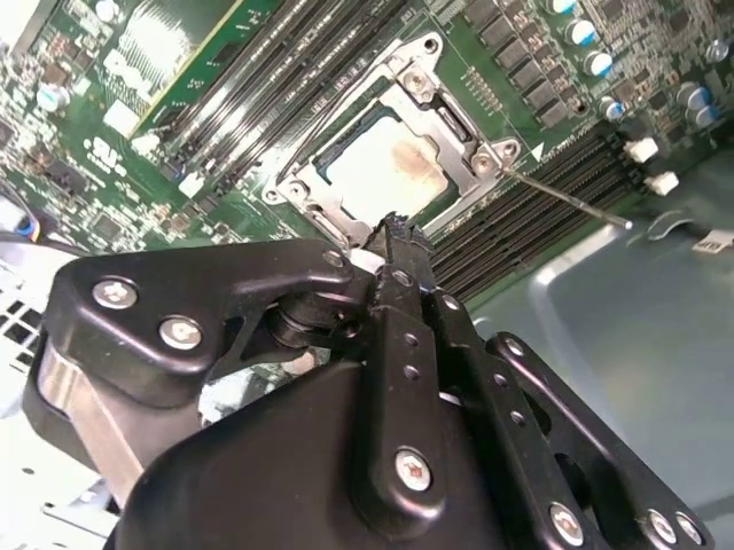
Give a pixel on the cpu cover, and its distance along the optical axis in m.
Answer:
(427,94), 0.184 m

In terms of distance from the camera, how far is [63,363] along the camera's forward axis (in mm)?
67

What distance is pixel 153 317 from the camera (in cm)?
6.9

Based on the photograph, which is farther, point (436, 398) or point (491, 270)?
point (491, 270)

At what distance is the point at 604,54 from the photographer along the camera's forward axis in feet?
0.558

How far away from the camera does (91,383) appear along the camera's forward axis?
65mm

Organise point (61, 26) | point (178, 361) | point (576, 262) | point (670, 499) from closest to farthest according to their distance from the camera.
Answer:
point (178, 361) → point (670, 499) → point (61, 26) → point (576, 262)

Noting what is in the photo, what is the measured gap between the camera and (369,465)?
0.061 metres

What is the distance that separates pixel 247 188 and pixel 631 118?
0.167 m

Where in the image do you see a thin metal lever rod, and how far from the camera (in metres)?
(568, 197), 0.207 metres

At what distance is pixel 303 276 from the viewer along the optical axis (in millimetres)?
101

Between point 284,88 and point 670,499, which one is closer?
point 670,499

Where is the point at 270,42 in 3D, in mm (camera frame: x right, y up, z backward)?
(-36, 88, -173)

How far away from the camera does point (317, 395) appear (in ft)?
0.249

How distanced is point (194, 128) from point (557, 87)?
151mm

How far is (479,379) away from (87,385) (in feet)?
0.223

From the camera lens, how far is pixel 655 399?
0.155 m

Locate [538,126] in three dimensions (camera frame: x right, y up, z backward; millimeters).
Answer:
(74, 63, -193)

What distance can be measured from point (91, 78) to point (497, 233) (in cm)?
19.0
